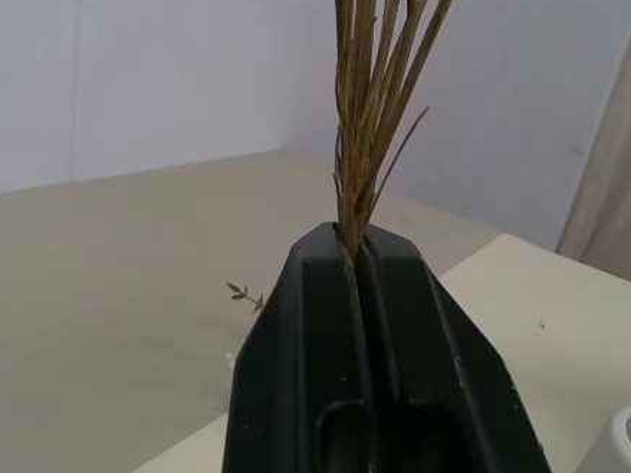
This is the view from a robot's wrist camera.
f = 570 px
Which lies at the greater depth: the point at (36, 91) or the point at (390, 71)? Answer: The point at (36, 91).
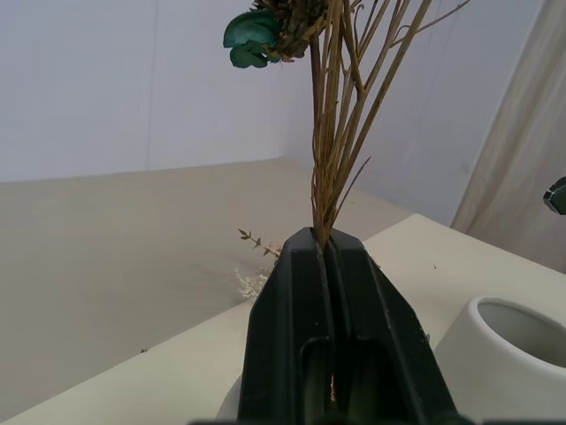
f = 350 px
Which lies at the greater depth: the point at (478, 199) or the point at (264, 63)? Answer: The point at (478, 199).
